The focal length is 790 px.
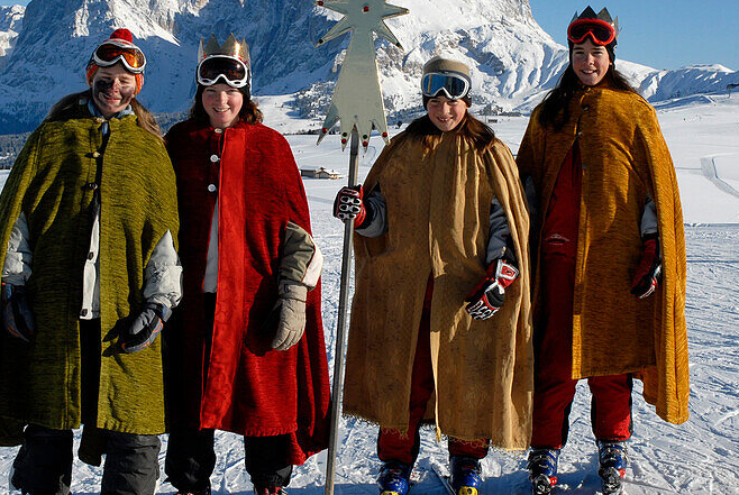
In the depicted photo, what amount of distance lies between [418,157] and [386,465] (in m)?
1.38

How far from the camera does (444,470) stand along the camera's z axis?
4.12m

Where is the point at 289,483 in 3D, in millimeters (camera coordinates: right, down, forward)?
(-372, 1093, 3731)

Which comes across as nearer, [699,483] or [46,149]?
[46,149]

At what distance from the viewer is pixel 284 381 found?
3.40m

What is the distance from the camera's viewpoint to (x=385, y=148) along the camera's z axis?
354 cm

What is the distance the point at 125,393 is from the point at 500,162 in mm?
1800

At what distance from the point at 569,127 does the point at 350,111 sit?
1.01 meters

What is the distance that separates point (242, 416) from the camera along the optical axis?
333 centimetres

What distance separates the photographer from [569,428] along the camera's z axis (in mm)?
4752

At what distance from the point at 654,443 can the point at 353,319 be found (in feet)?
6.44

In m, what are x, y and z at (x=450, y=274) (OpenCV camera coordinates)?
(0.35, 0.11, 3.37)

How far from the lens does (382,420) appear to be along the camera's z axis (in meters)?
3.47

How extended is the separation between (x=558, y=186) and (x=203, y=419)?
6.01ft

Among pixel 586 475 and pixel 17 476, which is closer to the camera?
pixel 17 476

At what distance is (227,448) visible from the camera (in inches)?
180

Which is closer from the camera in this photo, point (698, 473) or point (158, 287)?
point (158, 287)

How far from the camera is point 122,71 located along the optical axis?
324cm

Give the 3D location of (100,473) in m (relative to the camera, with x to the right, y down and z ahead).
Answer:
(-1.41, 1.18, 4.21)

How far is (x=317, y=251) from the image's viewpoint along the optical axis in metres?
3.40

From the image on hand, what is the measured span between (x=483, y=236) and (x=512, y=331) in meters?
0.42
